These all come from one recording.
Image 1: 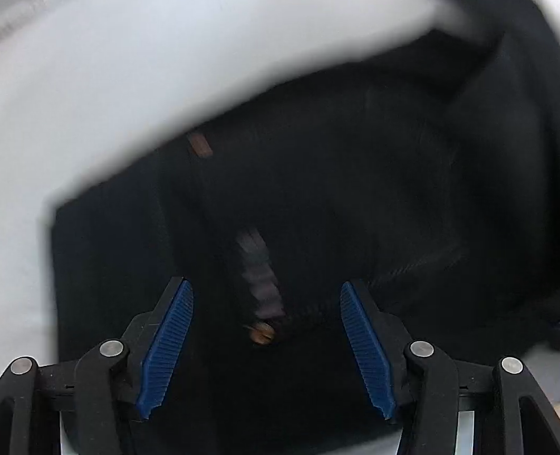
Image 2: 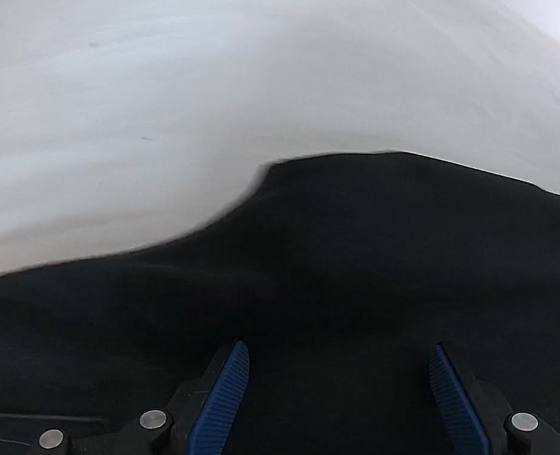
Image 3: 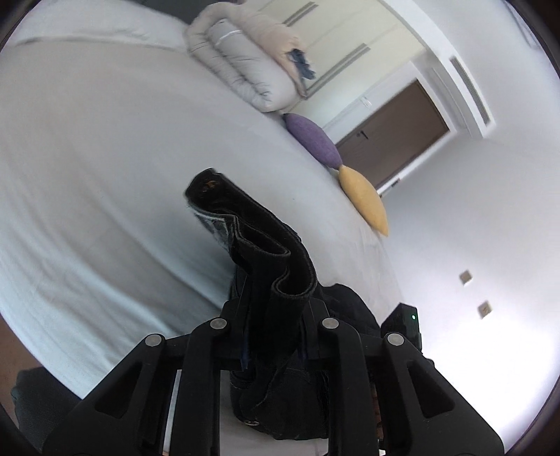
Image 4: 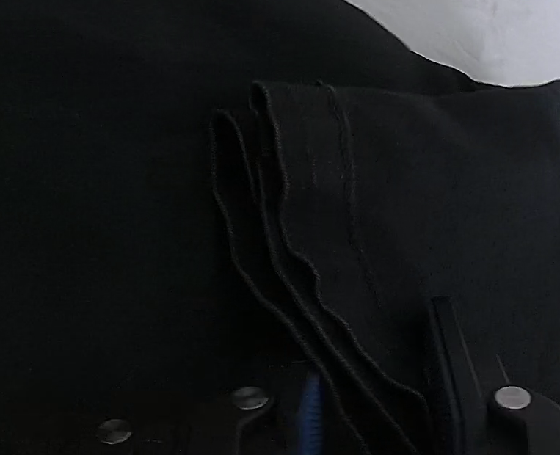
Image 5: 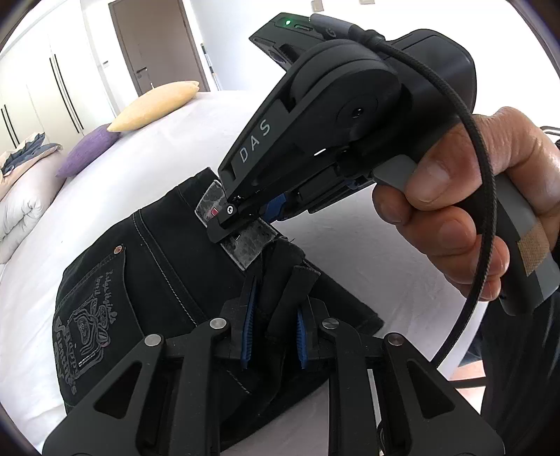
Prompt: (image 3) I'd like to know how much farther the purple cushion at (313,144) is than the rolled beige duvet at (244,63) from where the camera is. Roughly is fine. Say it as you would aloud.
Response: Thirty-two centimetres.

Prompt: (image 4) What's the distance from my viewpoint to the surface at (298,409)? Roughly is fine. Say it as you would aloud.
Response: Nine centimetres.

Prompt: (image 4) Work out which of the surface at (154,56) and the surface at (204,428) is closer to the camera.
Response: The surface at (204,428).

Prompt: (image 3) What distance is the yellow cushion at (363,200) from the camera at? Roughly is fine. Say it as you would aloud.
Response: One hundred eleven centimetres.

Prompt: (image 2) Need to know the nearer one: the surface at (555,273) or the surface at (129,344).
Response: The surface at (129,344).

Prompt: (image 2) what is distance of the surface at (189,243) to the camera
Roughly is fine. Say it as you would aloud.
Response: Fifteen centimetres.

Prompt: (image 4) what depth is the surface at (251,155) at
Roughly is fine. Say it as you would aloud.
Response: Fourteen centimetres.

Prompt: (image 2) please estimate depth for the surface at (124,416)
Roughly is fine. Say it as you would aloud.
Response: Ten centimetres.

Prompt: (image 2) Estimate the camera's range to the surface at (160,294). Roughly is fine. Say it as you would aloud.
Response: Thirteen centimetres.

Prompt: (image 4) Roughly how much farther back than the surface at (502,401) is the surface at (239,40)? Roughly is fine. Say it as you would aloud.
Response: Eight centimetres.

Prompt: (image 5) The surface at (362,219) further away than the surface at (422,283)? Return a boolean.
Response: True

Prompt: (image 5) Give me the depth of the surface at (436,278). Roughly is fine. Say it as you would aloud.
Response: Fourteen centimetres.

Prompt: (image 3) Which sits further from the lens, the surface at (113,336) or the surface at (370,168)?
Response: The surface at (370,168).

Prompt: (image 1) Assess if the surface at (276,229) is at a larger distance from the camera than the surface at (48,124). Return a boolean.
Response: False

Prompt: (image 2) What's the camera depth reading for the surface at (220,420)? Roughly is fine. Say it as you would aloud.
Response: Nine centimetres.

